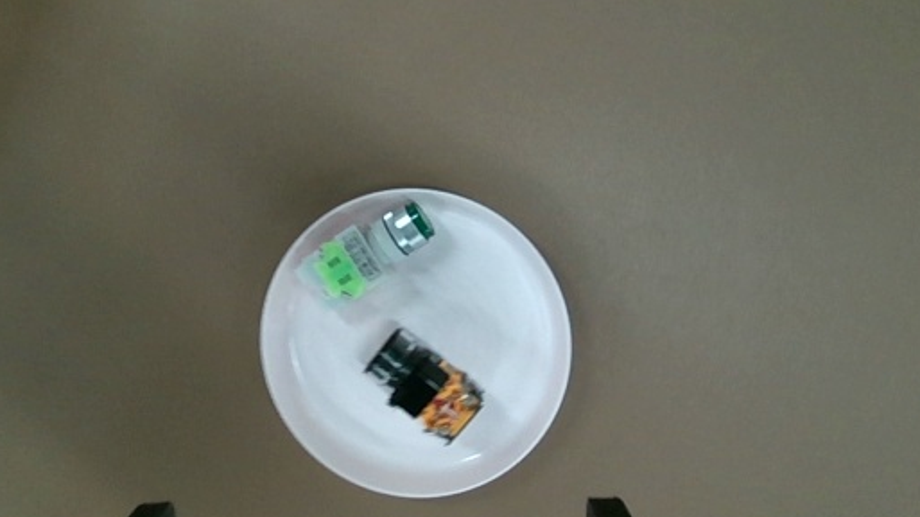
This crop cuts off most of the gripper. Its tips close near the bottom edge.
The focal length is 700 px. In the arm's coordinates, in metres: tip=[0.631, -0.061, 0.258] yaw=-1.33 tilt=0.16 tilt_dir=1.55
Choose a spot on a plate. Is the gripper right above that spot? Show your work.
Plate: at (477, 293)
Spot straight below the gripper: (473, 327)
Error right in the image: about 0.003 m
Error up in the image: about 0.020 m
Image right, in the arm's axes = (cos(yaw), sin(yaw)) = (cos(-1.33), sin(-1.33)) = (0.238, -0.971)
Image up, in the arm's axes = (-sin(yaw), cos(yaw)) = (0.971, 0.238)
Move = error right * image right + error up * image up = 0.003 * (0.238, -0.971) + 0.020 * (0.971, 0.238) = (0.020, 0.002) m
Goal = tip + move = (0.631, -0.061) + (0.020, 0.002) = (0.651, -0.059) m
Distance to move = sqrt(0.020^2 + 0.002^2) = 0.02010 m
Lined up (within 0.02 m)? 0.02010 >= 0.02, so no
